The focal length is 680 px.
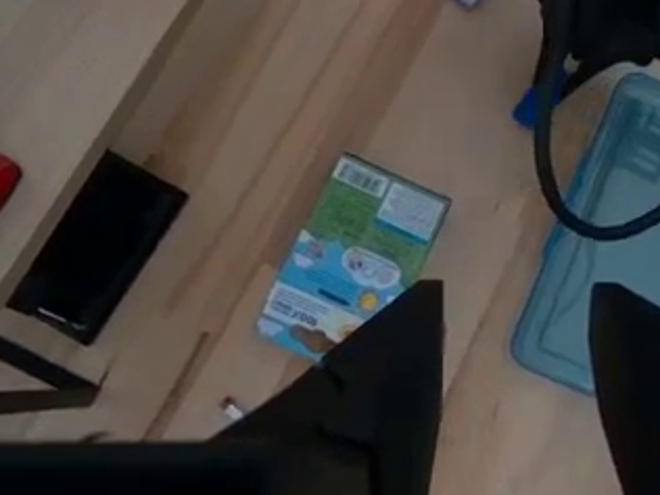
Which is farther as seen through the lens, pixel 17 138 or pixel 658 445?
pixel 17 138

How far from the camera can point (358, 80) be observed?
44.1cm

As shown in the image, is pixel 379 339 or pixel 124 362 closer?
pixel 379 339

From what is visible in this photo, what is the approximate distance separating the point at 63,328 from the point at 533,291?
0.271m

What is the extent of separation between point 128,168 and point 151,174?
0.013m

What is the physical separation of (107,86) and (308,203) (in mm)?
160

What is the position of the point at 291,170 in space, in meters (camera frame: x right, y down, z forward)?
(-0.022, -0.049, 0.434)

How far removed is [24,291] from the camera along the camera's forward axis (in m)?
0.400

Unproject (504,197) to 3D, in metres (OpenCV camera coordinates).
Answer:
(0.111, -0.032, 0.418)

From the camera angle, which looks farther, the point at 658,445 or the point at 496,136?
the point at 496,136

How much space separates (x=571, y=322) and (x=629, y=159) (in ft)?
0.377

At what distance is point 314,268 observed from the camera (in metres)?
0.394

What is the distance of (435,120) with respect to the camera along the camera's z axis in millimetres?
431

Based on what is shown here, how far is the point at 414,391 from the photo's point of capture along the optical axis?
7.5cm

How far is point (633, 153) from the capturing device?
1.357 feet

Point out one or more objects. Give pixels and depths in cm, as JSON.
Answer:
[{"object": "green-blue packet", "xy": [356, 255], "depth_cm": 39.2}]

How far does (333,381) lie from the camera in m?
0.071

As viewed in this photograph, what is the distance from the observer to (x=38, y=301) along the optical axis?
402 mm
